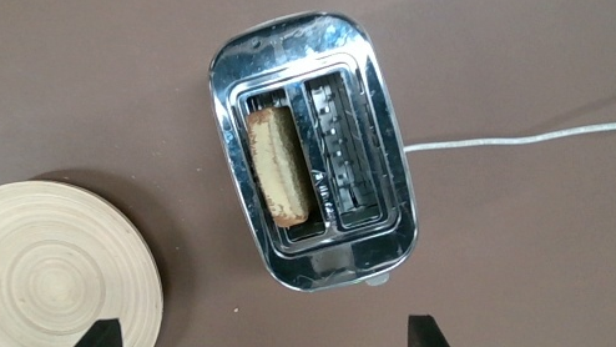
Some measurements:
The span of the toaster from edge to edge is one hundred fifty-three millimetres.
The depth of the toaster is four hundred thirty-nine millimetres.
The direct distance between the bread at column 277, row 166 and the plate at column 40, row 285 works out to four hundred twenty-seven millimetres.
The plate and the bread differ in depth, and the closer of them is the bread.
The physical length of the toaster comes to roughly two hundred forty-six millimetres.
